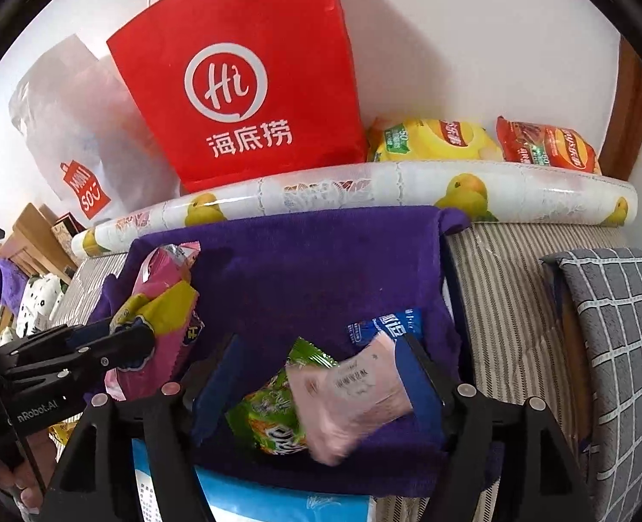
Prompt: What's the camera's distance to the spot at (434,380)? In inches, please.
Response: Roughly 3.1 inches.

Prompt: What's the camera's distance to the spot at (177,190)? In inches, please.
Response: Roughly 12.7 inches.

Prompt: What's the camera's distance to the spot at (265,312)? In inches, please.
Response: Roughly 8.4 inches.

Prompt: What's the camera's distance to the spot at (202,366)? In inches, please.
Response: Roughly 3.3 inches.

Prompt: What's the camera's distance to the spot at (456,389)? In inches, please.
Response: Roughly 2.8 inches.

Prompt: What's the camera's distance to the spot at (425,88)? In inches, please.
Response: Roughly 10.6 inches.

